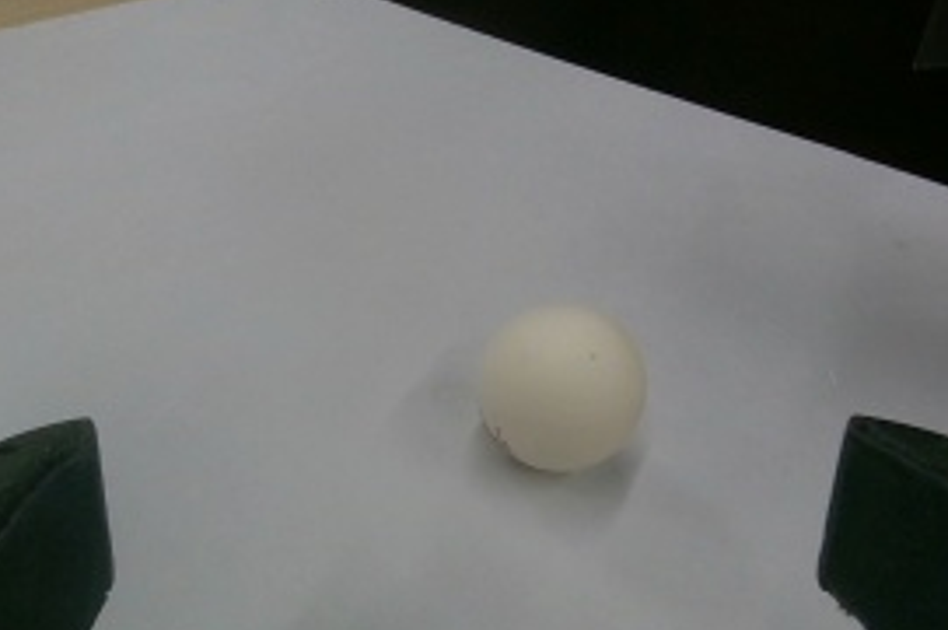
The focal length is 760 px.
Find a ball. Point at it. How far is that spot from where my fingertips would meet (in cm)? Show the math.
Where the fingertips would meet: pixel (453, 442), depth ≈ 11.2 cm
Ball: pixel (561, 386), depth ≈ 16.4 cm
Ahead = object depth − fingertip depth = 16.4 − 11.2 = 5.2 cm
Right of the fingertips ≈ 2.8 cm
Down from the fingertips ≈ -0.9 cm
Distance = √(ahead² + right² + down²) = √(5.2² + 2.8² + (-0.9)²) = 6.0 cm
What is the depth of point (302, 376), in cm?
20.2
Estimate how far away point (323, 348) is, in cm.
21.2
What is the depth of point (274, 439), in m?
0.184
